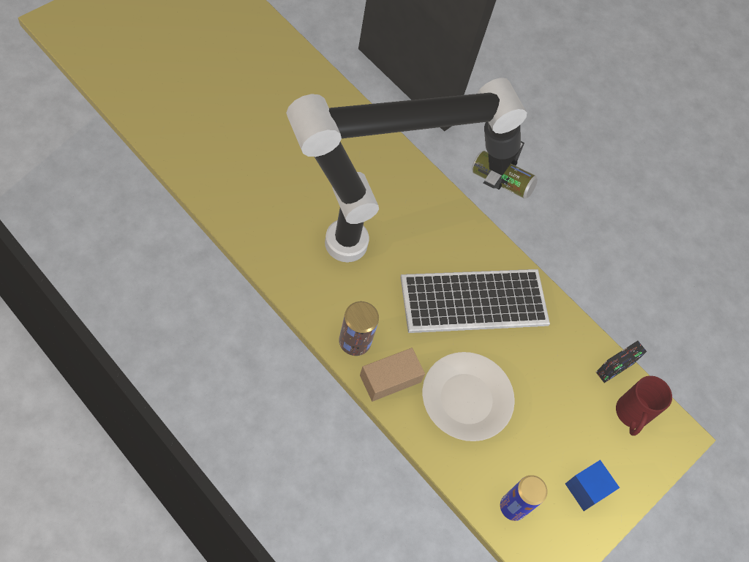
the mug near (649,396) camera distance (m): 1.78
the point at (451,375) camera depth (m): 1.77
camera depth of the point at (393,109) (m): 1.50
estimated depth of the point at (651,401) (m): 1.78
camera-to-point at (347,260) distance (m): 1.85
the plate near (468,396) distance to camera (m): 1.75
